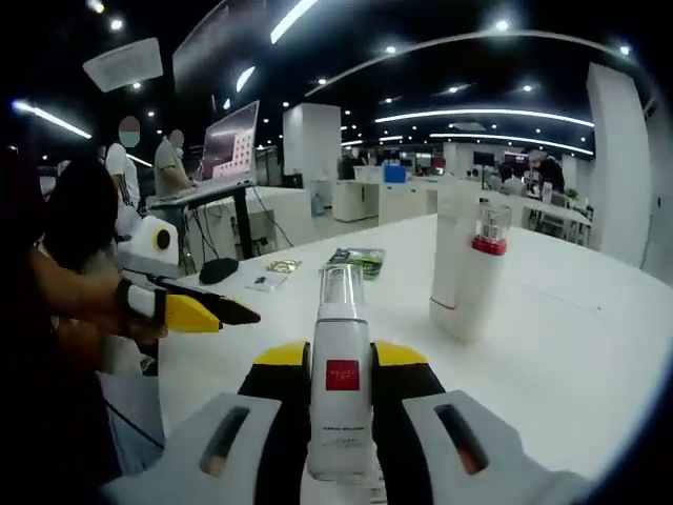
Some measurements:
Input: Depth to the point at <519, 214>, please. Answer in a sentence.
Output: Seen from the camera, the point at <519, 214> lies at a depth of 1.60 metres.
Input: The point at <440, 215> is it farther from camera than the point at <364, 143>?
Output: no
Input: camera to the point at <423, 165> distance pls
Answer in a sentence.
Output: Measured from the camera, the point at <423, 165> is 5.19 metres away.
